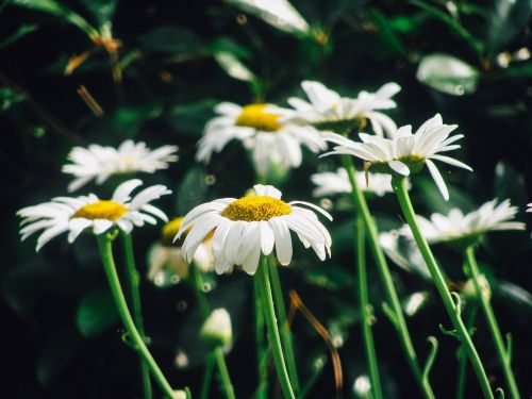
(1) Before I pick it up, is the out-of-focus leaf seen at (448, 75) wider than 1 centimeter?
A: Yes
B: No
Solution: A
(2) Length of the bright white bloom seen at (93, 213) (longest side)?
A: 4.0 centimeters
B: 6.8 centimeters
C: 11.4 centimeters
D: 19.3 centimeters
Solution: B
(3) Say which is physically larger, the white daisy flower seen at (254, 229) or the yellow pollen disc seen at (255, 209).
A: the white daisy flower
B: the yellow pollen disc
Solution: A
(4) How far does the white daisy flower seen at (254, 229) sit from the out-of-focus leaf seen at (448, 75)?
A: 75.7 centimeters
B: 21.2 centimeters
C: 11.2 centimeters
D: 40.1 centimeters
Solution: B
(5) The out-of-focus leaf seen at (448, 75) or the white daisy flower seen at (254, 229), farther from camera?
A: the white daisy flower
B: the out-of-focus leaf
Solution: B
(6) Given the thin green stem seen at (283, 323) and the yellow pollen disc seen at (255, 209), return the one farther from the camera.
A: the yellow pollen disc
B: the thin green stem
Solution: B
